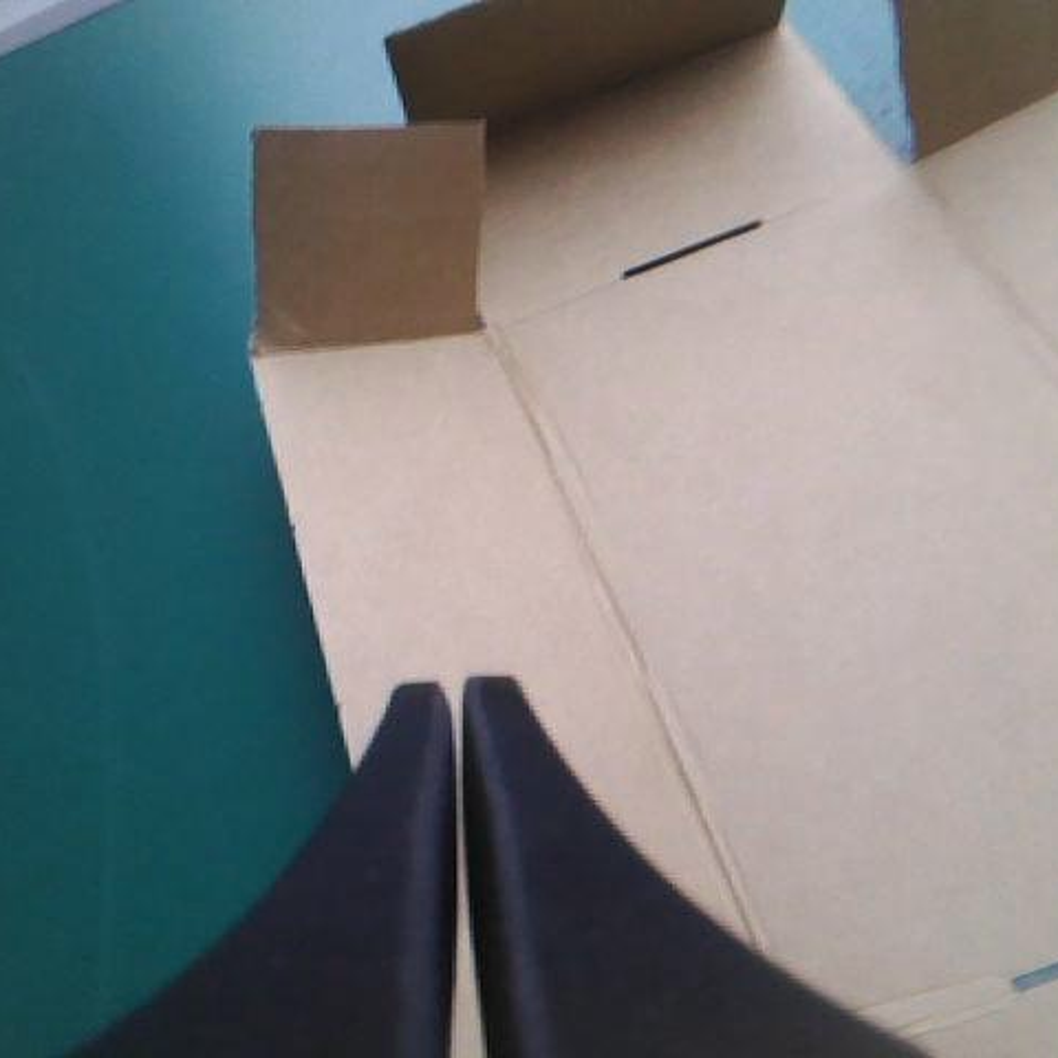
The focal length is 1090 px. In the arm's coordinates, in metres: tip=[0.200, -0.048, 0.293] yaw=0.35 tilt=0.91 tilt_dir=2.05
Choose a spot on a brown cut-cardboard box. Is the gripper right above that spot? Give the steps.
Brown cut-cardboard box: at (787, 501)
Where the gripper would land: (593, 981)
Gap right in the picture ≈ 0.080 m
Gap up in the picture ≈ 0.145 m
Picture right, in the arm's axes = (cos(yaw), sin(yaw)) = (cos(0.35), sin(0.35)) = (0.939, 0.343)
Picture up, in the arm's axes = (-sin(yaw), cos(yaw)) = (-0.343, 0.939)
Move = gap right · picture right + gap up · picture up = 0.080 · (0.939, 0.343) + 0.145 · (-0.343, 0.939) = (0.025, 0.164) m
New position = tip + move = (0.200, -0.048) + (0.025, 0.164) = (0.225, 0.116) m
Length of the move = √(0.025² + 0.164²) = 0.166 m
Lined up (within 0.02 m)? 0.166 ≥ 0.02, so no
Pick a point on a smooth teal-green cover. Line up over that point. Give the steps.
Smooth teal-green cover: at (42, 732)
Where the gripper would land: (593, 981)
Gap right in the picture ≈ -0.192 m
Gap up in the picture ≈ 0.092 m
Picture right, in the arm's axes = (cos(yaw), sin(yaw)) = (cos(0.35), sin(0.35)) = (0.939, 0.343)
Picture up, in the arm's axes = (-sin(yaw), cos(yaw)) = (-0.343, 0.939)
Move = gap right · picture right + gap up · picture up = -0.192 · (0.939, 0.343) + 0.092 · (-0.343, 0.939) = (-0.212, 0.021) m
New position = tip + move = (0.200, -0.048) + (-0.212, 0.021) = (-0.012, -0.027) m
Length of the move = √((-0.212)² + 0.021²) = 0.213 m
Lined up already (within 0.02 m)? 0.213 ≥ 0.02, so no
